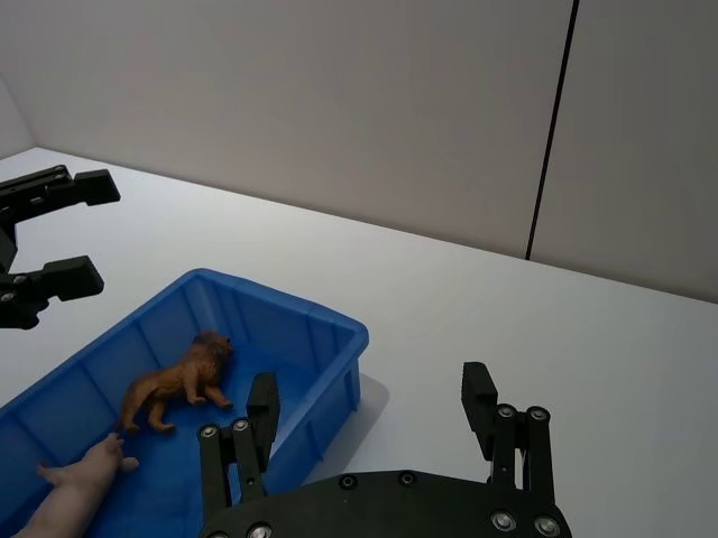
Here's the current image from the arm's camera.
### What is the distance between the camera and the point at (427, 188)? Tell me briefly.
About 50.0 cm from the camera.

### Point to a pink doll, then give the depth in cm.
(73, 476), 27.7 cm

